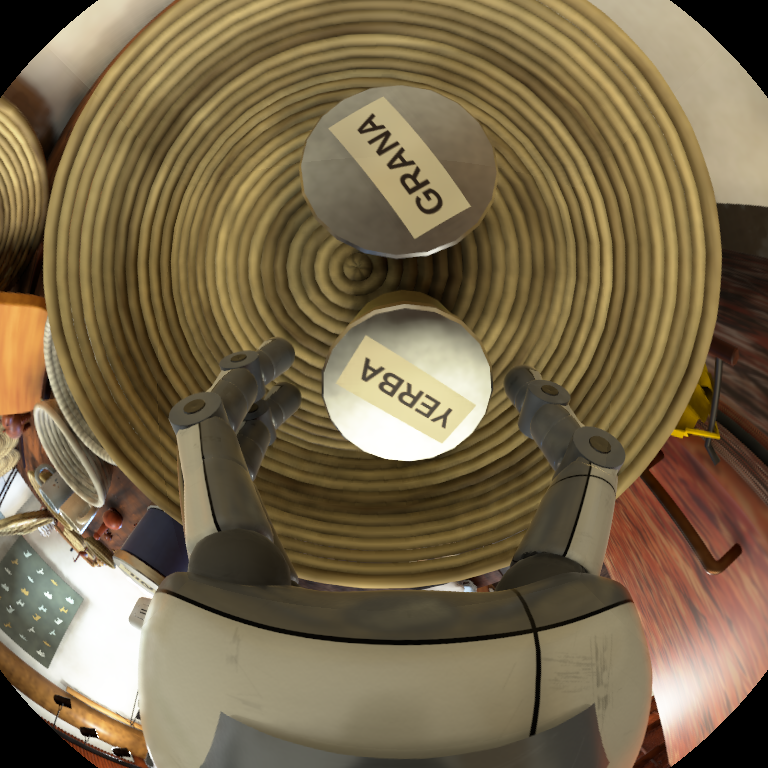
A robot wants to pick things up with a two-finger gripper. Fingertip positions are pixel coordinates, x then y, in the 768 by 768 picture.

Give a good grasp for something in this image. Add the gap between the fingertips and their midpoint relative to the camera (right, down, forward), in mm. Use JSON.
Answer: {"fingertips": [[296, 188], [501, 195]], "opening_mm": 89, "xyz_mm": [6, -83, 100]}

